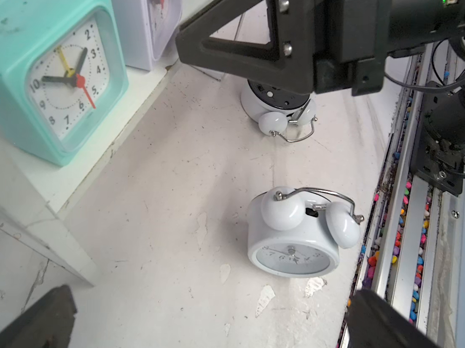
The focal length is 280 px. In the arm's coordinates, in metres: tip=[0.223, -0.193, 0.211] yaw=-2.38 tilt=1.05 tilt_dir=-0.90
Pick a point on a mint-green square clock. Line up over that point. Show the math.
Mint-green square clock: at (34, 55)
Spot straight below the gripper: (181, 328)
Error right in the image ≈ -0.069 m
Error up in the image ≈ 0.070 m
Image right, in the arm's axes = (cos(yaw), sin(yaw)) = (cos(-2.38), sin(-2.38)) = (-0.724, -0.690)
Image up, in the arm's axes = (-sin(yaw), cos(yaw)) = (0.690, -0.724)
Move = error right * image right + error up * image up = -0.069 * (-0.724, -0.690) + 0.070 * (0.690, -0.724) = (0.098, -0.003) m
New position = tip + move = (0.223, -0.193) + (0.098, -0.003) = (0.321, -0.196) m
Distance to move = sqrt(0.098^2 + (-0.003)^2) = 0.098 m
Lined up before the move (within 0.02 m)? 0.098 >= 0.02, so no
